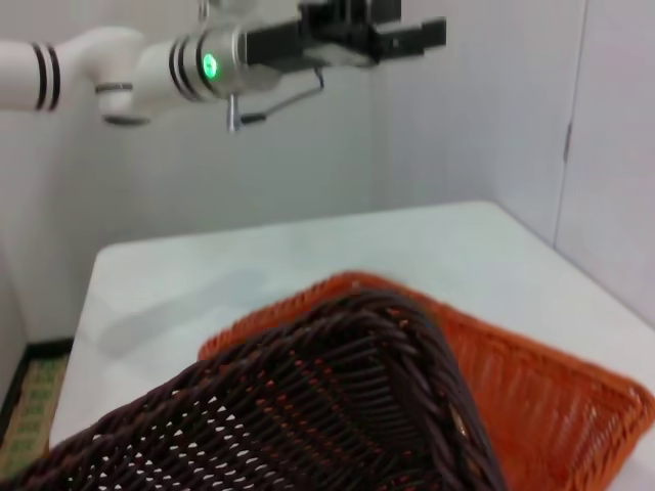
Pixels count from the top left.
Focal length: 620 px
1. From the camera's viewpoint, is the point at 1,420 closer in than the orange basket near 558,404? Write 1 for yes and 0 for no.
0
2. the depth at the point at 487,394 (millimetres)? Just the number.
512
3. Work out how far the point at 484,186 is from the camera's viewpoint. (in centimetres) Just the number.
95.0
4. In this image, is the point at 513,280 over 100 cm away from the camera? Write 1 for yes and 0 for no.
0
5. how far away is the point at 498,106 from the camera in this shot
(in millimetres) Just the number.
865
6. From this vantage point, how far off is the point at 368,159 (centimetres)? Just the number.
142.9
